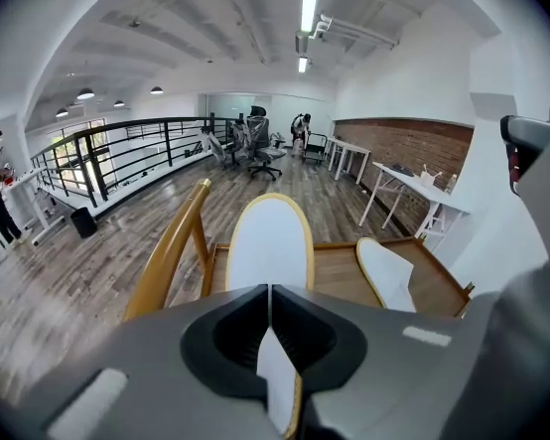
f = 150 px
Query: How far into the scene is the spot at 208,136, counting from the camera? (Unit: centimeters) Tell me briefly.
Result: Along the camera's viewing axis, the spot at 208,136 is 229.3 centimeters out.
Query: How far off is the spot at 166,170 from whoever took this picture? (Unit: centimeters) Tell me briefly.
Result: The depth of the spot at 166,170 is 226.1 centimeters.
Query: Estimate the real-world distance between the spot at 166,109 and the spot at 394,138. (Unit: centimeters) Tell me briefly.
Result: The distance from the spot at 166,109 to the spot at 394,138 is 691.1 centimeters.
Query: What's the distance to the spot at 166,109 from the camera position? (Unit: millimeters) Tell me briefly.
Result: In camera coordinates, the spot at 166,109 has a depth of 3956 millimeters.
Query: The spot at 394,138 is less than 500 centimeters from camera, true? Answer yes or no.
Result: Yes.
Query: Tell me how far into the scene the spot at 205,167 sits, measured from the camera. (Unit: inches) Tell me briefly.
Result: The range from the camera to the spot at 205,167 is 108.7 inches.
